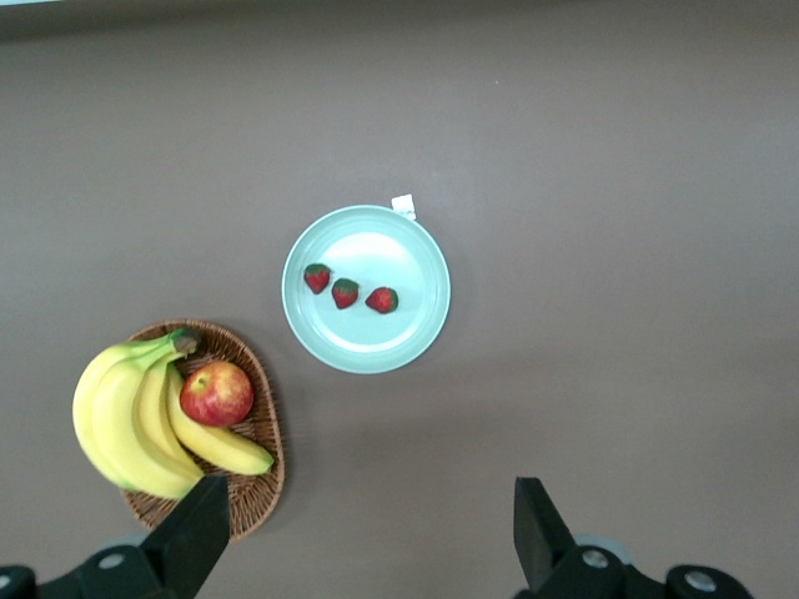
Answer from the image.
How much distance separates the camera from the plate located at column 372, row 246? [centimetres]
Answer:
58.5 centimetres
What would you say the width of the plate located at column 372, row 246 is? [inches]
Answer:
7.8 inches
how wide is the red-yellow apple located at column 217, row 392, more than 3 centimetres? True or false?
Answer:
True
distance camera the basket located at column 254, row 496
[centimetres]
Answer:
59.3 centimetres
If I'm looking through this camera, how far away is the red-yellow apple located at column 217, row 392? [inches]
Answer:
20.9 inches
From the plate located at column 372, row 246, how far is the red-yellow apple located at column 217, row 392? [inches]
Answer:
9.5 inches
